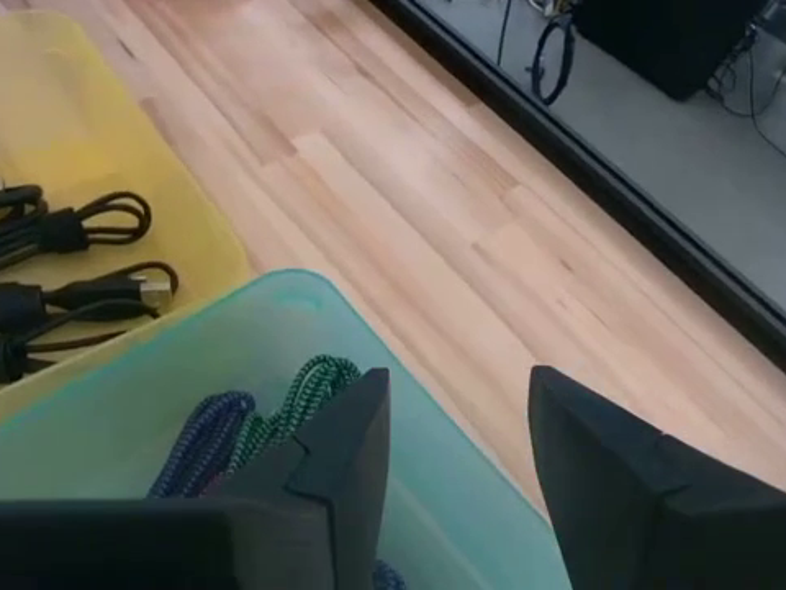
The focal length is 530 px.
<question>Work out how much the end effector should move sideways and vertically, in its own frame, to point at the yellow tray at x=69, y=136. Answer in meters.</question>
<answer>0.199 m to the left; 0.037 m up.</answer>
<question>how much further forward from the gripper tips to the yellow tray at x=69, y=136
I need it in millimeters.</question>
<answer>204 mm.</answer>
